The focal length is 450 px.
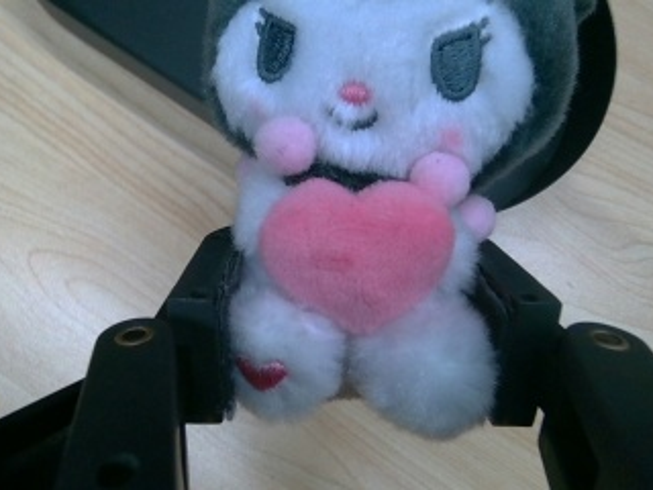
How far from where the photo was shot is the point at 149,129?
20.0 cm

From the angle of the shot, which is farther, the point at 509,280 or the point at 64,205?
the point at 64,205

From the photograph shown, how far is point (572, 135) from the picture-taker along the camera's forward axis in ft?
0.620

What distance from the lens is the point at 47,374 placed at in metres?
0.181

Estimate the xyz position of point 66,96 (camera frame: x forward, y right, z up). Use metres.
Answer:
(0.200, -0.121, 0.069)

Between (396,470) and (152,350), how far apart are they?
0.504ft

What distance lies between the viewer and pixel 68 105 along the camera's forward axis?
19.9 cm

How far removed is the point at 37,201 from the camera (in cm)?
19.2

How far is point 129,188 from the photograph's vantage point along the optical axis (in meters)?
0.195

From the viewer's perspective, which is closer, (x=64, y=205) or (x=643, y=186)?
(x=64, y=205)

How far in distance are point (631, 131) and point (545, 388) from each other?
0.196 m

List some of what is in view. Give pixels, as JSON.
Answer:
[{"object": "plush toy", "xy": [366, 203]}]

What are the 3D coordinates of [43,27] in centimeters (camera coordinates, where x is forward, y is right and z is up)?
(20.4, -13.5, 10.4)

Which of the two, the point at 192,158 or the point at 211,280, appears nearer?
the point at 211,280

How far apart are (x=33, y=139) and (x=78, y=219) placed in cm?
4.4

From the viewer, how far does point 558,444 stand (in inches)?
2.72

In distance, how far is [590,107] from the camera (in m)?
0.189

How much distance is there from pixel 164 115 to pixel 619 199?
0.215 meters
